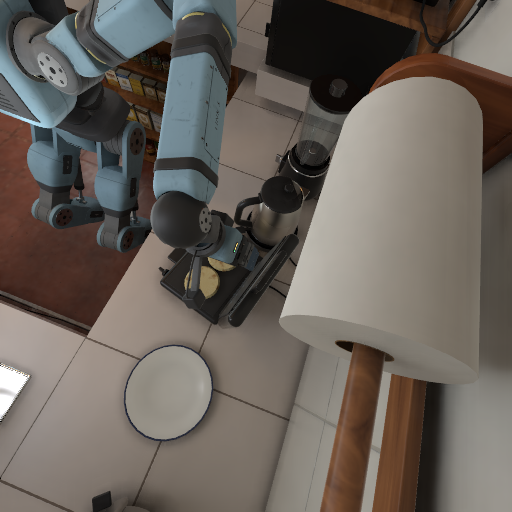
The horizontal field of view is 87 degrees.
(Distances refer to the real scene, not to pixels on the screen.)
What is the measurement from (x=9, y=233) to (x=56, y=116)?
4.743ft

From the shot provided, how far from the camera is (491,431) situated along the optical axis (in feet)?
0.690

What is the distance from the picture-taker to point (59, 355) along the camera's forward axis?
70.1cm

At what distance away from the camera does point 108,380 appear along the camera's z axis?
69.1 cm

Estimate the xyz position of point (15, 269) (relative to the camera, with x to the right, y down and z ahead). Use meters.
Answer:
(-1.485, 0.083, 1.645)

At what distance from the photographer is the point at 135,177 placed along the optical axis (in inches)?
45.91

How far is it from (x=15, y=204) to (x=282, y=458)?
7.283 feet

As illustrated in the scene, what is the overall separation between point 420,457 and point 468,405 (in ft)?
0.256

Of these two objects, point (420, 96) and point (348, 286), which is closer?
point (348, 286)

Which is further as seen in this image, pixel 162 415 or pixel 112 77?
pixel 112 77

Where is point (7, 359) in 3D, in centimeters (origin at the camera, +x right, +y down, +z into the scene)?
(-63.9, 26.6, 68.5)

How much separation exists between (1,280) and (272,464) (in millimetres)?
1882

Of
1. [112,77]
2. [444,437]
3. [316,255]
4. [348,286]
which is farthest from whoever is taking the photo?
[112,77]

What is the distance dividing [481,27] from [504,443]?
0.663 meters

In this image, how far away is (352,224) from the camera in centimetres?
18.8

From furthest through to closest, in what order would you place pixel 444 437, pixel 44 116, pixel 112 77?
pixel 112 77 > pixel 44 116 > pixel 444 437

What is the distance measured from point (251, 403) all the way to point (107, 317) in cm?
46.2

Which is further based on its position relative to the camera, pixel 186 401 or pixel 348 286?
pixel 186 401

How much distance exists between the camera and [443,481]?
233 millimetres

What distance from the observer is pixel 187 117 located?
1.095ft

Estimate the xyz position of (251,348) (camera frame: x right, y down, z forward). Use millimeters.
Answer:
(-13, 263, 758)

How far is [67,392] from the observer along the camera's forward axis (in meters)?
0.672

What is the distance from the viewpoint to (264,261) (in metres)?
0.636
